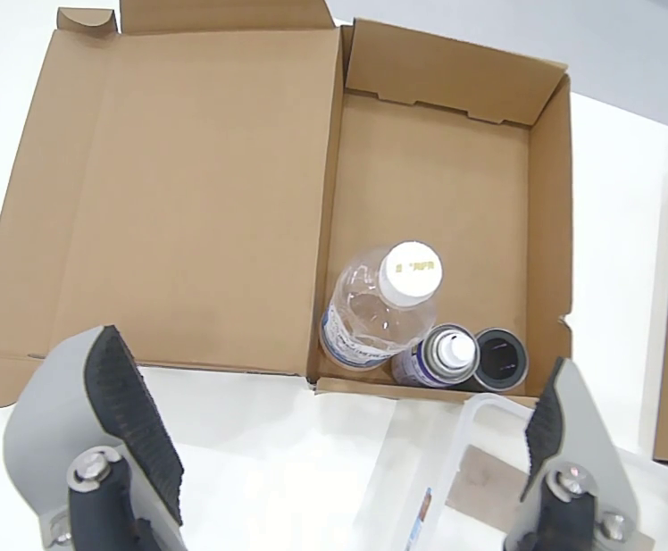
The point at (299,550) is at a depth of 33 centimetres.
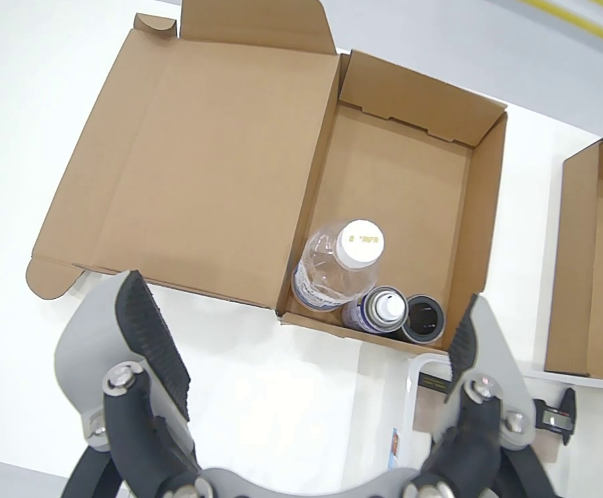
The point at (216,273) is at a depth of 33 centimetres.
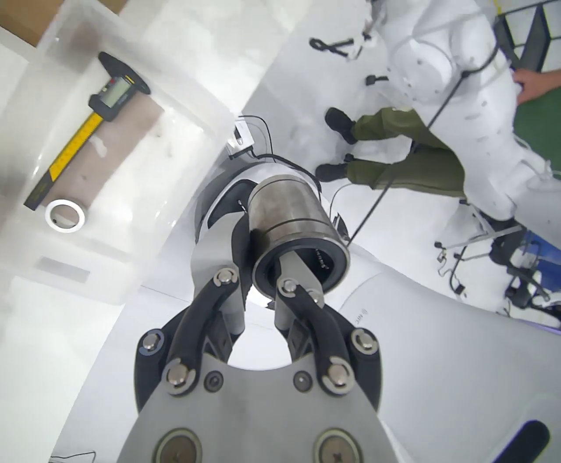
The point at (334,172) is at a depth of 126 centimetres.
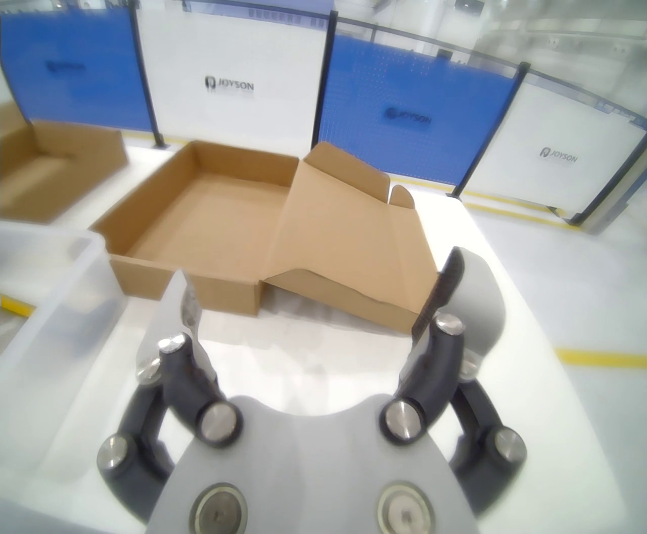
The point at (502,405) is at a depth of 27 centimetres.
